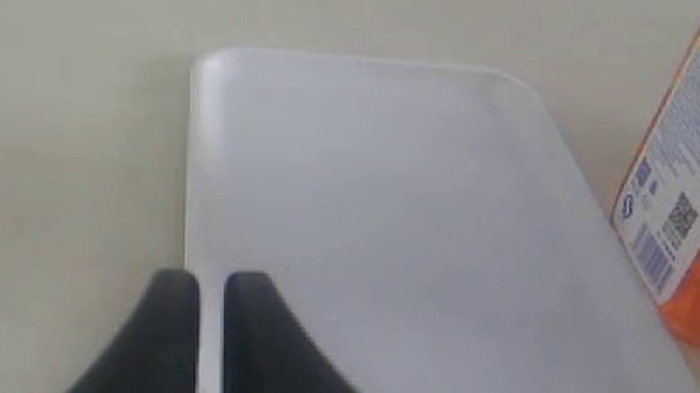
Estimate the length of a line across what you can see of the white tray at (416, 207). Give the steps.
Actual span ≈ 20.1 cm
Opposite edges: (184, 245), (635, 275)
Span in pixels = √((635 - 184)² + (275 - 245)²) = 452 px
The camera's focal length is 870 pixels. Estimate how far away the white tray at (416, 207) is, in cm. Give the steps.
Depth = focal length × actual span / span in pixels = 870 × 20.1 / 452 = 38.7 cm
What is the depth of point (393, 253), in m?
0.39
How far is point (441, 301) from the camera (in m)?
0.37
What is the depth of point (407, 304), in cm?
36.9
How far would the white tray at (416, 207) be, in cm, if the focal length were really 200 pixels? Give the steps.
Depth = focal length × actual span / span in pixels = 200 × 20.1 / 452 = 8.9 cm
